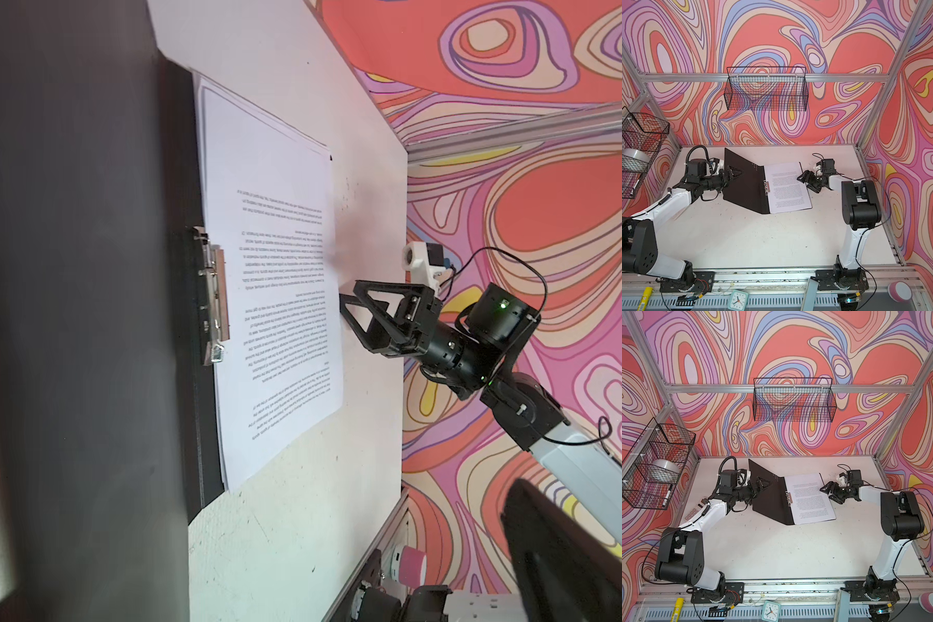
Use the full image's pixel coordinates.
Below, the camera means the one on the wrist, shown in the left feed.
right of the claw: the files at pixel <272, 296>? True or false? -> False
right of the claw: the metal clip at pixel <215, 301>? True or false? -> False
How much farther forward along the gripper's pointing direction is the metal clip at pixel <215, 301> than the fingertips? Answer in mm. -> Roughly 188 millimetres
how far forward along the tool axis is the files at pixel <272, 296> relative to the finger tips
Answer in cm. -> Roughly 25.3 centimetres
